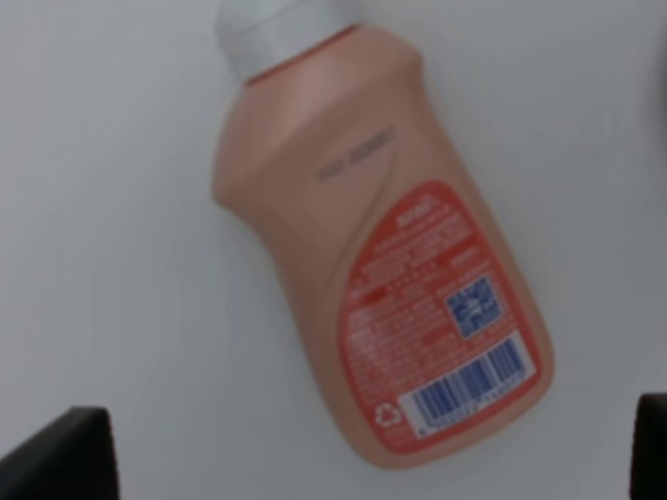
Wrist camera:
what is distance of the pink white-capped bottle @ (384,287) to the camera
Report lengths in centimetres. 14.8 centimetres.
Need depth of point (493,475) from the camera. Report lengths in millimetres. 216 millimetres.
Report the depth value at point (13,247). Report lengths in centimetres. 17.2 centimetres.
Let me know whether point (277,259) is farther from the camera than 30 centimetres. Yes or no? No.
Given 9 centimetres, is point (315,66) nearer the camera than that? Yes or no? No.
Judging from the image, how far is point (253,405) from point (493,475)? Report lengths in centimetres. 7.8 centimetres.
